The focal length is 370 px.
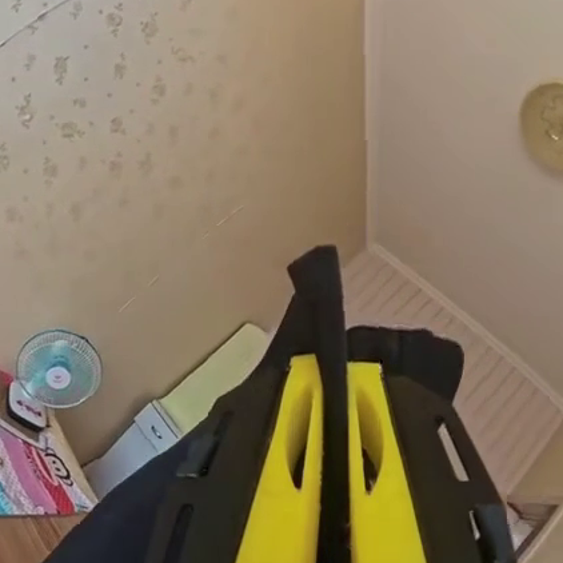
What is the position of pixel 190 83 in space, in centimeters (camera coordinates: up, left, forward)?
(78.5, 37.4, 140.1)

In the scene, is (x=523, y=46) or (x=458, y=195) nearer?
(x=523, y=46)

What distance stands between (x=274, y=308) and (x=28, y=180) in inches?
71.59

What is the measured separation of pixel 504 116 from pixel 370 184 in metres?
1.172

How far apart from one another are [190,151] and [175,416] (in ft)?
5.215

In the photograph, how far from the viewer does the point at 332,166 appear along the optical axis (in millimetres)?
2251

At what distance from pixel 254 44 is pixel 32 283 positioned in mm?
1289

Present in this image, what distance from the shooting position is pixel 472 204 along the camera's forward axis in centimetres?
192.7

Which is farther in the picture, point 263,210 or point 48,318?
point 263,210

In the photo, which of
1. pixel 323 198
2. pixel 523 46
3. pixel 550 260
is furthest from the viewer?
pixel 323 198

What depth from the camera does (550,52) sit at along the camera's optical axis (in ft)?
3.607

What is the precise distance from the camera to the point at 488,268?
6.845 feet

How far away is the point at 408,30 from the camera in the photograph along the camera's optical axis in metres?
1.560

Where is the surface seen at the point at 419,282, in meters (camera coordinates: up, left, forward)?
(0.018, -1.054, 2.779)

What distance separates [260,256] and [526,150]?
1.566 metres

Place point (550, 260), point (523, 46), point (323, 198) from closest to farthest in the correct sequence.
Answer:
1. point (523, 46)
2. point (550, 260)
3. point (323, 198)

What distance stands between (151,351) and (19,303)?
0.873m

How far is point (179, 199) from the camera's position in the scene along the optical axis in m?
1.696

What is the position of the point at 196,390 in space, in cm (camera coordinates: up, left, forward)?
(-68.6, 56.8, 236.8)

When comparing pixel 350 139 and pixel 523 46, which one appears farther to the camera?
pixel 350 139

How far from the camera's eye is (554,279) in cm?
169.4

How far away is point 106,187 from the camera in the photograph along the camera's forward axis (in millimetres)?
1413

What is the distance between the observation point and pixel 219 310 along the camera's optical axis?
233.6 centimetres
